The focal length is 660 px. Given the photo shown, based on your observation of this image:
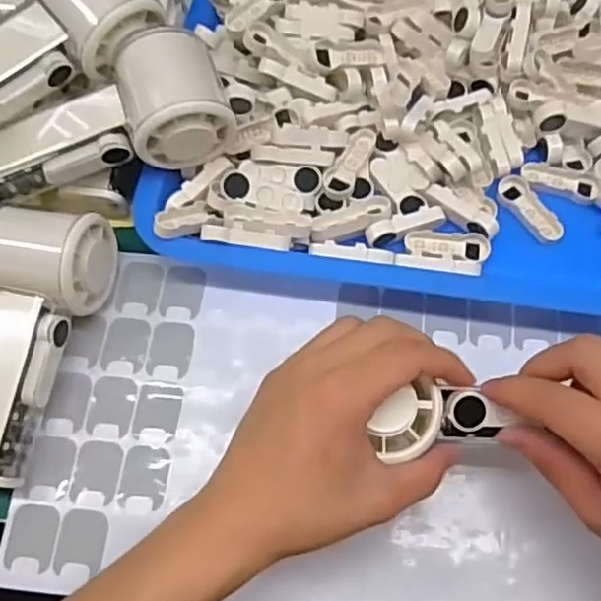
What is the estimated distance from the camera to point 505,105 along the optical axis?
1.365 feet

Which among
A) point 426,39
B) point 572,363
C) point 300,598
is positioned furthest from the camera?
point 426,39

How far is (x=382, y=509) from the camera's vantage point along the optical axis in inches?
11.18

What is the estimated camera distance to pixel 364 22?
1.389 feet

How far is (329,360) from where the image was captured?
28.5 cm

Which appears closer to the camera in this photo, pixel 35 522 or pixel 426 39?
pixel 35 522

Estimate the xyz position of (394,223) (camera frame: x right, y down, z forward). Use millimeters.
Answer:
(57, -46, 392)

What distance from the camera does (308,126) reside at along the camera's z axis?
40.8cm

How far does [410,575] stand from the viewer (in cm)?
33.2

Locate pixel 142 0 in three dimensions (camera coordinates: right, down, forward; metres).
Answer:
(-0.086, -0.164, 0.371)

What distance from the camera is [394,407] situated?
30.7 cm

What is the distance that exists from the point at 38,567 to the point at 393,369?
0.219m

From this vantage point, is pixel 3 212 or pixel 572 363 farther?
pixel 3 212

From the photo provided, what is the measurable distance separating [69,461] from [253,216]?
0.561 ft

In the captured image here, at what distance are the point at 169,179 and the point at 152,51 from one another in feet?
0.233

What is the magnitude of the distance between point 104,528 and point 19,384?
0.290ft

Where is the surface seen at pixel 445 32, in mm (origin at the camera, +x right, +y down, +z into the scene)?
(97, -178, 437)

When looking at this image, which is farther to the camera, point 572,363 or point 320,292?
point 320,292

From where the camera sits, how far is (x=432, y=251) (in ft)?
1.300

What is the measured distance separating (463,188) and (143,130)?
192 mm

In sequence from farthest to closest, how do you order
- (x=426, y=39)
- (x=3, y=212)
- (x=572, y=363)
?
1. (x=426, y=39)
2. (x=3, y=212)
3. (x=572, y=363)

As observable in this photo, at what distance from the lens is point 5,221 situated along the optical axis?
377 millimetres

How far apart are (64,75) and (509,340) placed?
29.4 cm
